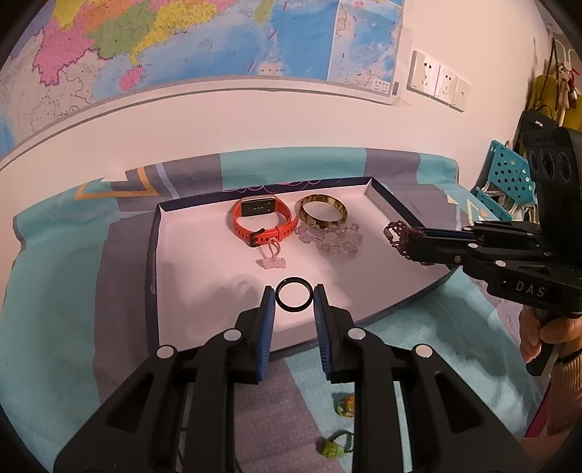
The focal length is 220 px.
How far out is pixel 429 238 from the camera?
0.437ft

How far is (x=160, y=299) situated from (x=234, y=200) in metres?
0.144

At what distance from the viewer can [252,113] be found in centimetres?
28.0

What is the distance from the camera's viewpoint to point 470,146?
0.508m

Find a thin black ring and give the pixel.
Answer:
(294, 295)

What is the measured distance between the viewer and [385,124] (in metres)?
0.367

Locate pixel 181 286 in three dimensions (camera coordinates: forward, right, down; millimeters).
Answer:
(184, -102, 47)

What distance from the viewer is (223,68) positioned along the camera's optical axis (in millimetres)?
220

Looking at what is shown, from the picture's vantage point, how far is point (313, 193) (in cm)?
29.7

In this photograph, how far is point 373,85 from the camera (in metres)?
0.302

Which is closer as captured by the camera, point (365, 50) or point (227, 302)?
point (227, 302)

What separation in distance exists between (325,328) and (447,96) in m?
0.569

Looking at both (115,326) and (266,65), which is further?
(266,65)

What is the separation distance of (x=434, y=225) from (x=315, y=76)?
0.292m

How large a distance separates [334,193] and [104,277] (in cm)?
31.2

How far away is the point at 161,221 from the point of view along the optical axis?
0.724 feet

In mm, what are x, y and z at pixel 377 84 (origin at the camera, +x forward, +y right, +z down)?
(303, 148, -262)

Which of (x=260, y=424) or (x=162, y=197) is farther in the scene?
(x=162, y=197)
